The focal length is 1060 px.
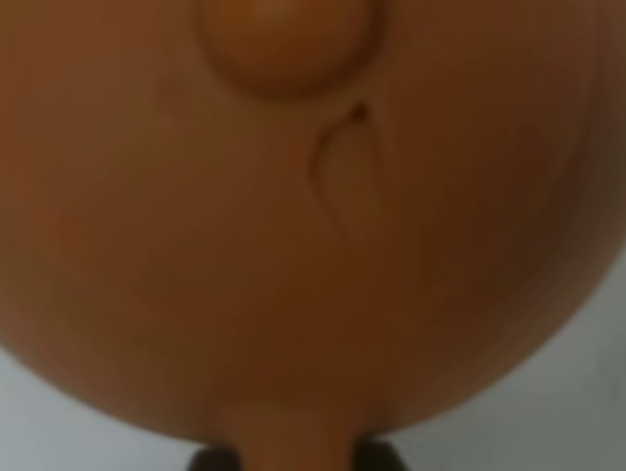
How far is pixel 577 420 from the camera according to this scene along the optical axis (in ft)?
0.58

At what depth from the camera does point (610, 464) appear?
17.8cm

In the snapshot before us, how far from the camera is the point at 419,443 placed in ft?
0.55

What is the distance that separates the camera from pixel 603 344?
179mm

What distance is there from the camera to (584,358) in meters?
0.18

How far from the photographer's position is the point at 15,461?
15.3cm

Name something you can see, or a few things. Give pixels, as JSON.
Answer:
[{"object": "round reddish-brown clay teapot", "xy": [264, 117]}]

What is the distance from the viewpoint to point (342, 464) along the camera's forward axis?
0.11 m

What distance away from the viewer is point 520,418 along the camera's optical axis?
173mm

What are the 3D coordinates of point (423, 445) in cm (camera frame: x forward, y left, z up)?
(16.8, -1.7, -3.3)
